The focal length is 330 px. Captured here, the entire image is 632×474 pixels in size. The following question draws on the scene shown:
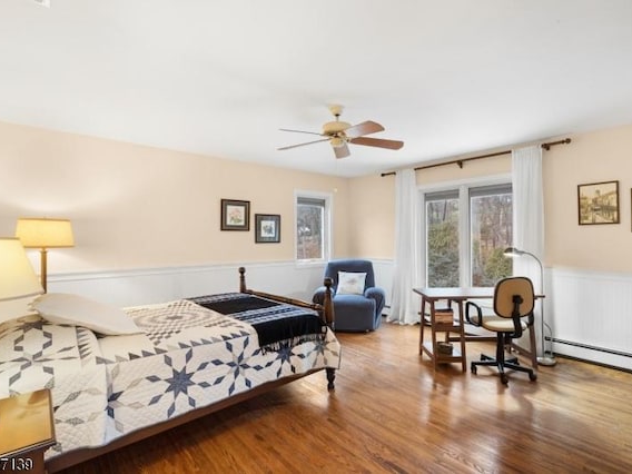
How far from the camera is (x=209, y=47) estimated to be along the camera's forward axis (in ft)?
6.80

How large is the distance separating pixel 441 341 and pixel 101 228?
4.21 m

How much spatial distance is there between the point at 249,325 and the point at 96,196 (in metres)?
2.53

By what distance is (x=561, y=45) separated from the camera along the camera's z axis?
1.96 m

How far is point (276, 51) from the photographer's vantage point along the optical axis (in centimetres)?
210

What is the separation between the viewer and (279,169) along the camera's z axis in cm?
537

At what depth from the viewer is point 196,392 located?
2.23 m

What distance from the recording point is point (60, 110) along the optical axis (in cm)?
308

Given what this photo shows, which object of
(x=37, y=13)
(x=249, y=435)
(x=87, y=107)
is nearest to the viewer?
(x=37, y=13)

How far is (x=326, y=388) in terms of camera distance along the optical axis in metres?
3.02

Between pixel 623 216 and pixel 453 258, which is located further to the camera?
pixel 453 258

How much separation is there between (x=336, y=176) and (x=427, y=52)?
13.3 ft

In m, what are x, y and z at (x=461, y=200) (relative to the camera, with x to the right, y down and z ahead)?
(2.09, -0.52, 4.72)

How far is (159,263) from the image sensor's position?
4.26 m

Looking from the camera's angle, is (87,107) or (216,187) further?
(216,187)

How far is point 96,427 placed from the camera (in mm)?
1786

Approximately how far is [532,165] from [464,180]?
917mm

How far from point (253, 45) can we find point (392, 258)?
13.9ft

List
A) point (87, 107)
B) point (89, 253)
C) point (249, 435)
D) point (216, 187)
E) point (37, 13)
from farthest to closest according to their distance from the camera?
point (216, 187) > point (89, 253) > point (87, 107) > point (249, 435) > point (37, 13)

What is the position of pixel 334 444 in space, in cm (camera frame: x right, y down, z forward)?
(12, 137, 221)

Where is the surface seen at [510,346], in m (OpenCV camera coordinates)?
(2.21, 1.25, 3.73)

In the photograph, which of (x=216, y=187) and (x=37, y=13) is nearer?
(x=37, y=13)

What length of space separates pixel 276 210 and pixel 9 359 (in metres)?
3.85
